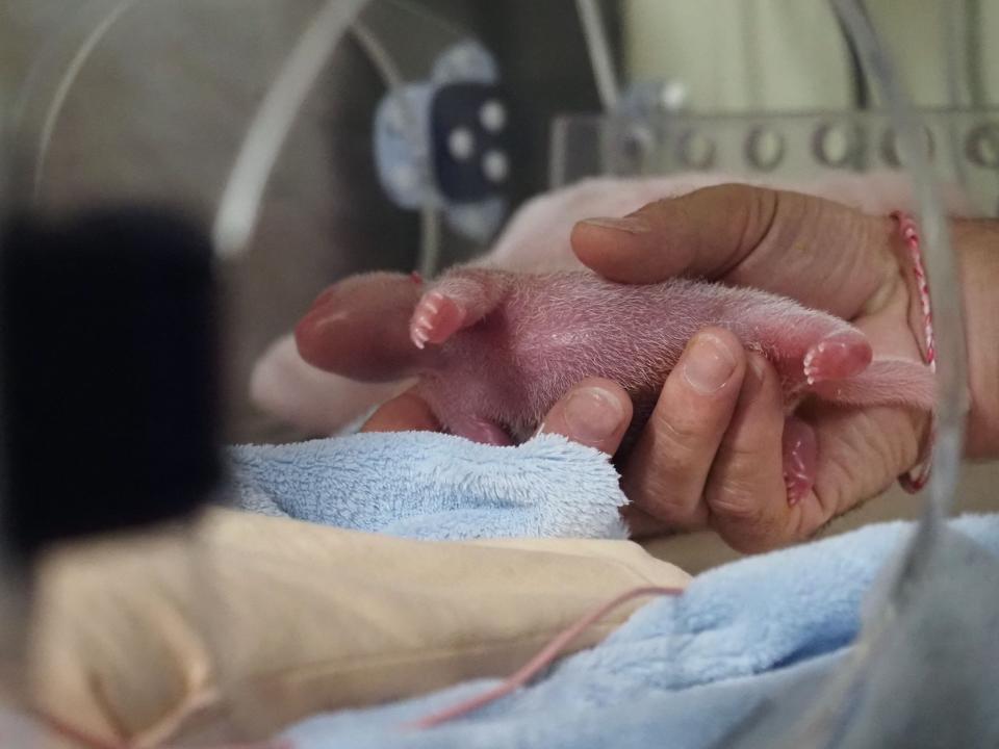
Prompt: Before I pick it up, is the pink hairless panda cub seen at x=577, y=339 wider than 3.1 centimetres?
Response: Yes

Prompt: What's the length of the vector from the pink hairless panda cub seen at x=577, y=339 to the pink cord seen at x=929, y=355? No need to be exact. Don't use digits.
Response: Ten centimetres

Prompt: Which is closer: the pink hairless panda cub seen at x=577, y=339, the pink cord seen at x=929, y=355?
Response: The pink cord

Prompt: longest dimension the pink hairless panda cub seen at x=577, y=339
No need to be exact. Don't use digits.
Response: Seventeen centimetres

